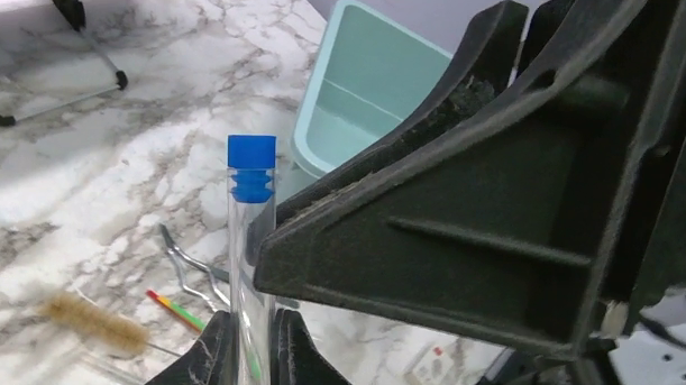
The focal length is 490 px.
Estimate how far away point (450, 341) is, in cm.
56.3
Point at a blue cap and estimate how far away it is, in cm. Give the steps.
Location: (249, 150)
Edges: (227, 152), (275, 152)
Size in the image = 275 − 227 = 48 px
True size ≈ 1.2 cm
Distance = focal length × true size / size in the image = 490 × 1.2 / 48 = 12.2 cm
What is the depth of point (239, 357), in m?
0.133
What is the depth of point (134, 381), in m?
0.402
